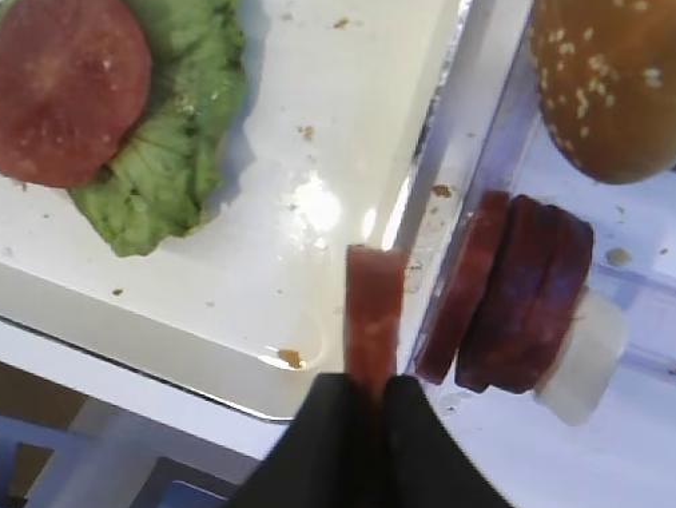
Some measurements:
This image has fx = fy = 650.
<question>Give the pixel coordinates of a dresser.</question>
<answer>Dresser not visible.</answer>
